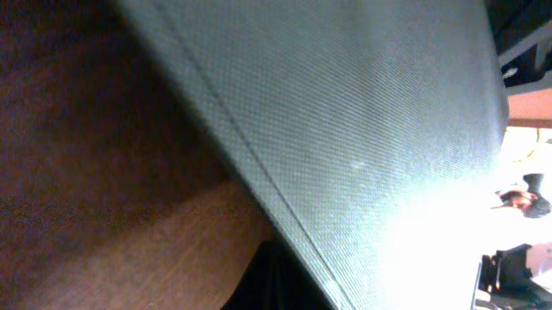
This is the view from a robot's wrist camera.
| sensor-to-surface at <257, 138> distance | 6.9 centimetres |
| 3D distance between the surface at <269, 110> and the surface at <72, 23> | 5.3 centimetres |
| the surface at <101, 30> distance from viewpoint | 7.3 centimetres |
